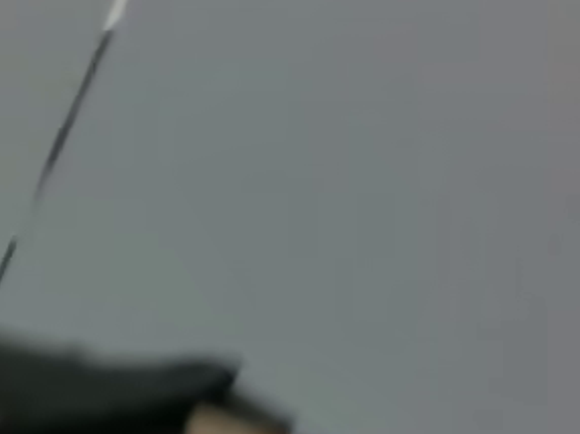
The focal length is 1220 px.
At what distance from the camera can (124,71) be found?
2.392 feet

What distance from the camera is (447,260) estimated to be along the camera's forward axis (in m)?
0.77

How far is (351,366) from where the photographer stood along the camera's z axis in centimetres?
78.7

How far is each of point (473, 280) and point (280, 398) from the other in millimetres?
142

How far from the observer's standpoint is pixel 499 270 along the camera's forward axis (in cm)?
77.4

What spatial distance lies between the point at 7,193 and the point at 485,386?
0.33 metres

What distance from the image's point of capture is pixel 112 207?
0.75m

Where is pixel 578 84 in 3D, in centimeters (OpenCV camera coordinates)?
(16.7, -7.6, 74.5)

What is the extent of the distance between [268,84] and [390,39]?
7.4 centimetres

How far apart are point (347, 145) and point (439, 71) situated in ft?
0.22

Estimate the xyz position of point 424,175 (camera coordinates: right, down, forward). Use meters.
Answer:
(0.081, -0.025, 0.755)

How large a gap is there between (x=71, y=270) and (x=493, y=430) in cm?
29.0

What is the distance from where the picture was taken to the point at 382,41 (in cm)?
73.2

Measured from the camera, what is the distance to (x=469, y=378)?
792 mm

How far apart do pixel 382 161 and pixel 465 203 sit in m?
0.06

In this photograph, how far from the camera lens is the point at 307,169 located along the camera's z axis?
0.75 meters

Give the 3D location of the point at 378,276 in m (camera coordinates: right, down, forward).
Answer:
(0.055, 0.037, 0.772)

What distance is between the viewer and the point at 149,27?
723 millimetres
